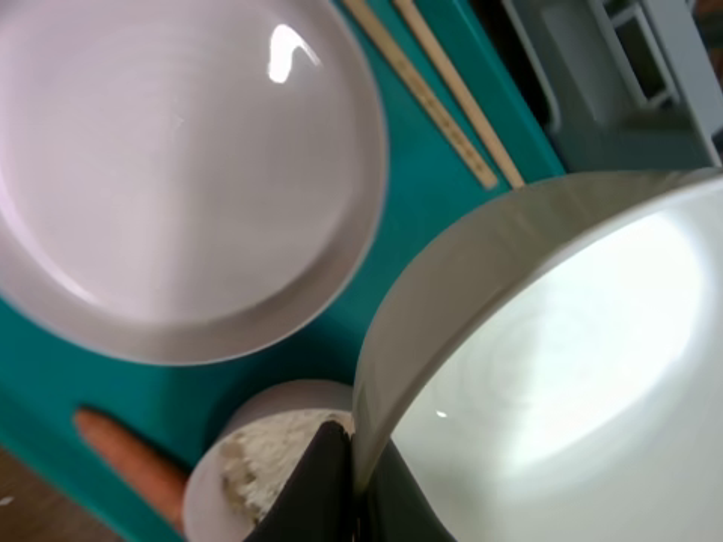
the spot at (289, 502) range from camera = 0.063 m
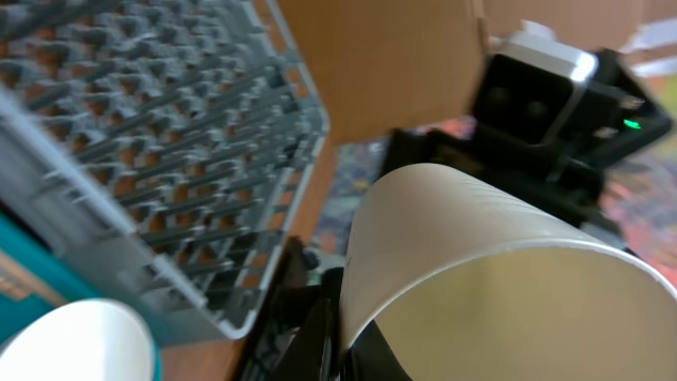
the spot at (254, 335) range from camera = 0.496 m
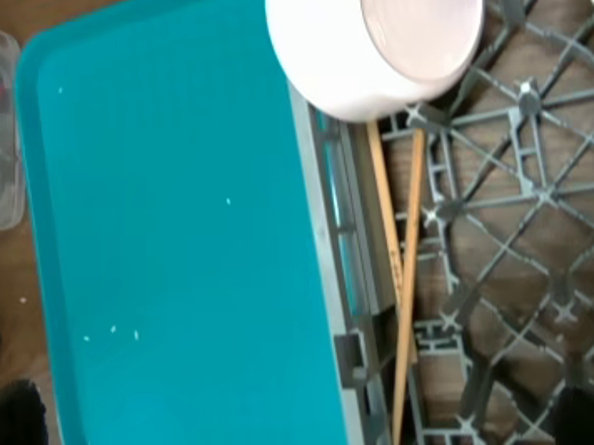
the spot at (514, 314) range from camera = 0.332 m
